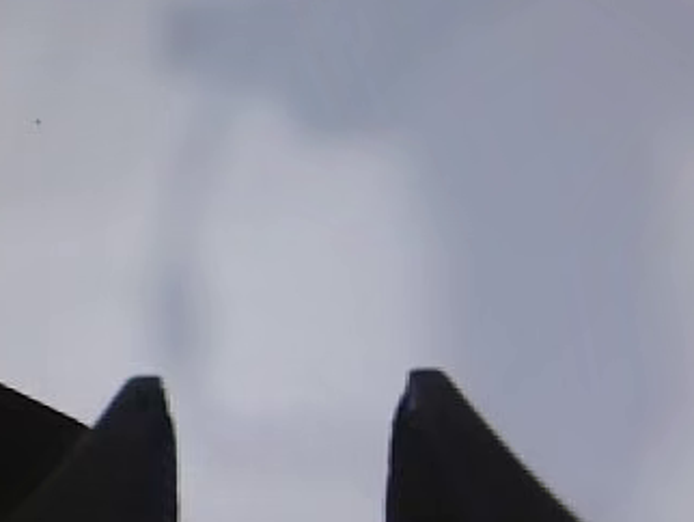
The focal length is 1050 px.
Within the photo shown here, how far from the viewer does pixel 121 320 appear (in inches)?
13.31

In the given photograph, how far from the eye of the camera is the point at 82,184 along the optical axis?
1.095 ft

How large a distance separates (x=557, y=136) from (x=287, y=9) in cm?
9.4

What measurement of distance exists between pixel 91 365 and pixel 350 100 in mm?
119

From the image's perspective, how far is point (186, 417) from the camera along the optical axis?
34.1cm

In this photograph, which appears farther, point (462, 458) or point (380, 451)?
point (380, 451)

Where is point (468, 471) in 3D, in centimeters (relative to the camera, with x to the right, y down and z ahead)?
(1.1, 1.8, 9.6)

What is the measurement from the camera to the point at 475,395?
34.3cm

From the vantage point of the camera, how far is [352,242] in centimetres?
33.8

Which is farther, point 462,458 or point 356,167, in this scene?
point 356,167

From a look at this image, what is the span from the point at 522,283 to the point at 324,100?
8.6 centimetres

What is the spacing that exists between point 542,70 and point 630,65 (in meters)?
0.03

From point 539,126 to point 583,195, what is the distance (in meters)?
0.03

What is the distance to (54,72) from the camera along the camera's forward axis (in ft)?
1.08

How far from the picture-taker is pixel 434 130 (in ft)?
1.10

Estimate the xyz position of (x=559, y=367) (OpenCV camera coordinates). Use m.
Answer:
(0.067, 0.033, 0.343)

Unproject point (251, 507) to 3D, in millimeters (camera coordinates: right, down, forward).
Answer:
(-31, 79, 345)

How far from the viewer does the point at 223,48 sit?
331 mm

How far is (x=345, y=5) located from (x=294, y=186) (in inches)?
2.36

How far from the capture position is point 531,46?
1.095 ft
